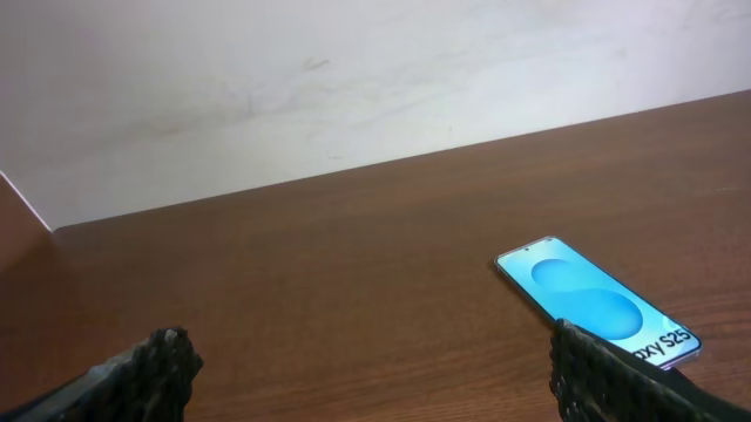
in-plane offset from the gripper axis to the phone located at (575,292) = Right by 16 cm, down by 12 cm
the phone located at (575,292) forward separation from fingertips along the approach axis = 18 cm
